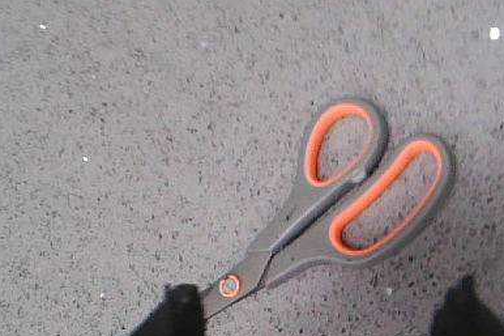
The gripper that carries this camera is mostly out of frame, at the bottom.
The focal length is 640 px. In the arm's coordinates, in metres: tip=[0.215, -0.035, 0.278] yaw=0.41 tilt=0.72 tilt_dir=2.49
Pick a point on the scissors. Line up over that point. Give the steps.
Scissors: pixel (316, 242)
Going straight down, the gripper lands at: (470, 329)
Gap right in the picture ≈ -0.067 m
Gap up in the picture ≈ 0.036 m
Picture right, in the arm's axes = (cos(yaw), sin(yaw)) = (cos(0.41), sin(0.41)) = (0.917, 0.399)
Picture up, in the arm's axes = (-sin(yaw), cos(yaw)) = (-0.399, 0.917)
Move = gap right × picture right + gap up × picture up = -0.067 × (0.917, 0.399) + 0.036 × (-0.399, 0.917) = (-0.076, 0.006) m
Goal = tip + move = (0.215, -0.035) + (-0.076, 0.006) = (0.139, -0.029) m
Length of the move = √((-0.076)² + 0.006²) = 0.076 m
Lined up to begin with (within 0.02 m)? 0.076 ≥ 0.02, so no
